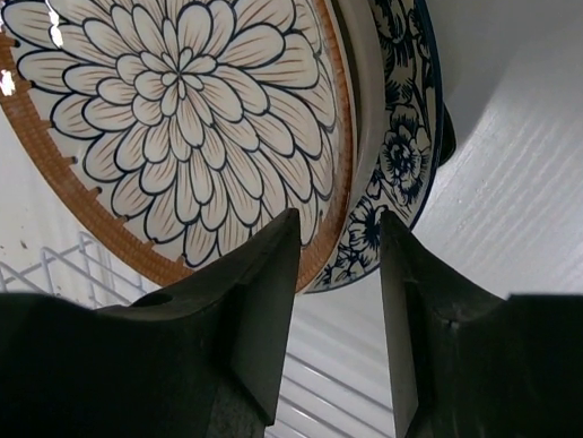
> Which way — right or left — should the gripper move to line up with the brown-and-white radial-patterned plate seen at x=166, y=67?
Left.
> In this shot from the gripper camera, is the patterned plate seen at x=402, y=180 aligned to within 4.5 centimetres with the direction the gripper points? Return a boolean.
True
